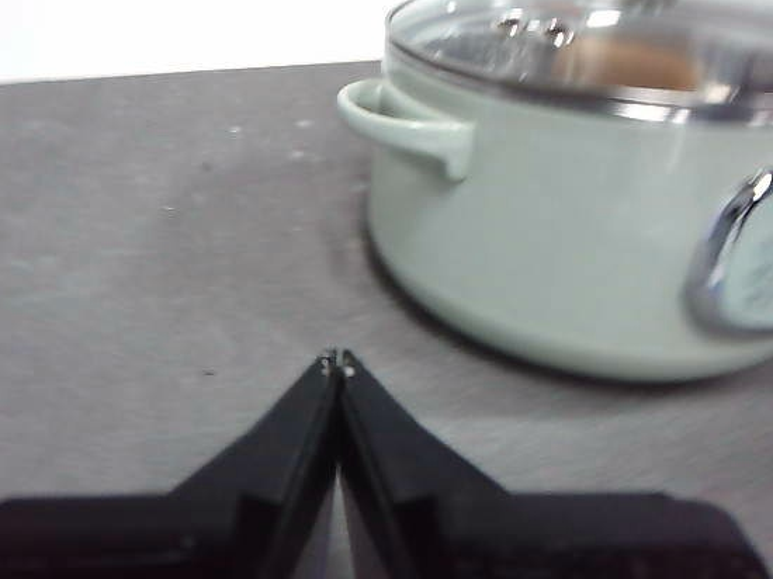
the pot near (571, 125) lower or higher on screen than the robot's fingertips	higher
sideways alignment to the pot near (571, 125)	right by 8.5 centimetres
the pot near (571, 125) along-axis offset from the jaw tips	11.8 centimetres
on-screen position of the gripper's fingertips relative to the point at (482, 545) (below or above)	above
